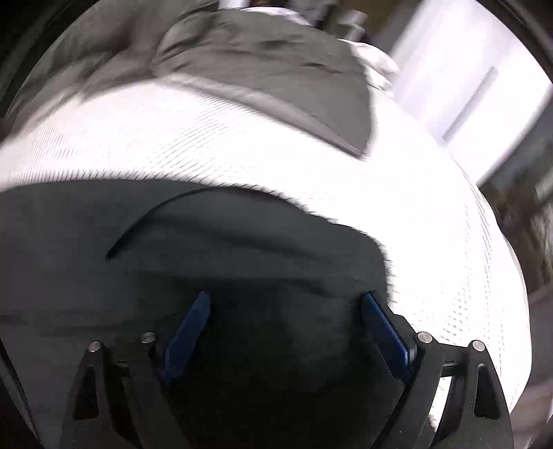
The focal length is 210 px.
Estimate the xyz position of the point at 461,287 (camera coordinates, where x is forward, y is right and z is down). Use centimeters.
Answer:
(17.9, 21.0, 6.1)

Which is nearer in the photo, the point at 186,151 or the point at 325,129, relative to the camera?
the point at 186,151

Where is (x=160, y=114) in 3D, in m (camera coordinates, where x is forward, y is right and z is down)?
(0.247, -0.185, -0.185)

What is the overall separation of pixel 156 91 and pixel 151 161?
0.247 metres

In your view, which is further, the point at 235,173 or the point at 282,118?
the point at 282,118

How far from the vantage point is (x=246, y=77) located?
31.5cm

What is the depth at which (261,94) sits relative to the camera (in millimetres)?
300

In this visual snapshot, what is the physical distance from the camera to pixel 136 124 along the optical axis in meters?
0.222

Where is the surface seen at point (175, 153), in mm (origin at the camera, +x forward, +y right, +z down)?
(207, -121, -93)

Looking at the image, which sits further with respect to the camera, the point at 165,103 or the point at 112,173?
the point at 165,103

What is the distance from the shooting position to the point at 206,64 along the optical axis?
1.046 ft

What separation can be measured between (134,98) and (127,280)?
1.203ft

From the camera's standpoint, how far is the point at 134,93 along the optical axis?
276mm

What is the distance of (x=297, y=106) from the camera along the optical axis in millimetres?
298

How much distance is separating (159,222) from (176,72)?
1.295 feet

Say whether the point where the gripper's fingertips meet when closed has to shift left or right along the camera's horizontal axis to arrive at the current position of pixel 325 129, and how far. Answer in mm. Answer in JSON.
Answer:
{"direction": "right", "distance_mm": 64}

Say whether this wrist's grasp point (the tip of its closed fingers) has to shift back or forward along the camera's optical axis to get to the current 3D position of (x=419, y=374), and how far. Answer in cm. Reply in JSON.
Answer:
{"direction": "back", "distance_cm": 8.1}

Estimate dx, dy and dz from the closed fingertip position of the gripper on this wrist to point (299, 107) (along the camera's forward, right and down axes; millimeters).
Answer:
(169, 27, -242)

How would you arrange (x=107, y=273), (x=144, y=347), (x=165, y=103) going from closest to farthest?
(x=144, y=347)
(x=107, y=273)
(x=165, y=103)

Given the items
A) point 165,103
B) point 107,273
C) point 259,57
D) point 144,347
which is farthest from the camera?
point 259,57

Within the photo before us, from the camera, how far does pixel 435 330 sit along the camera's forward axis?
14.4 centimetres

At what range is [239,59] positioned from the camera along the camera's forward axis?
0.348 metres

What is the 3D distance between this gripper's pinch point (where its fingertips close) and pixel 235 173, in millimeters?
136

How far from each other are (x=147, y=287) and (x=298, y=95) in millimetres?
365

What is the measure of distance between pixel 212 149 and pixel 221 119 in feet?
0.273

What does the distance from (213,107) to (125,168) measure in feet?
0.598

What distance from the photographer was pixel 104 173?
16.5cm
